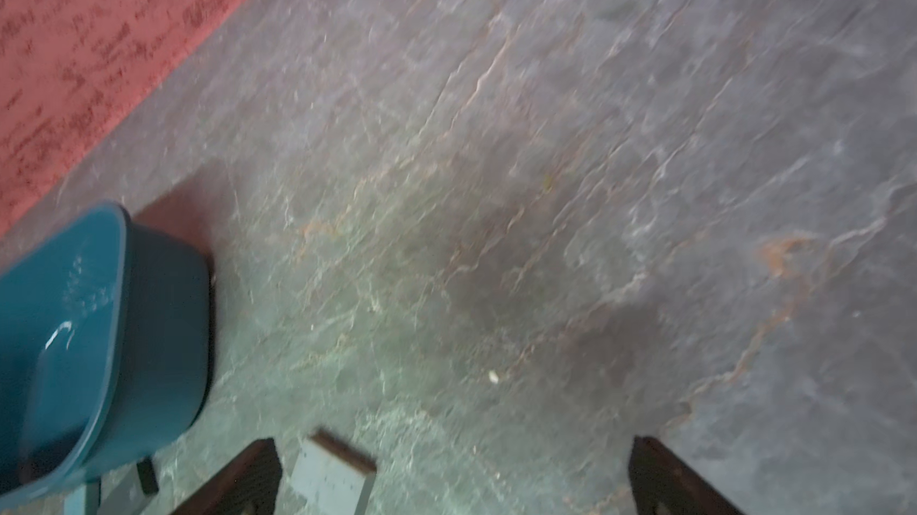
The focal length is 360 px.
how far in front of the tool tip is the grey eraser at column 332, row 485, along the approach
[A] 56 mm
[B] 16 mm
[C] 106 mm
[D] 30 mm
[A] 56 mm

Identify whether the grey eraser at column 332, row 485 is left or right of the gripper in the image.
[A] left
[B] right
[A] left

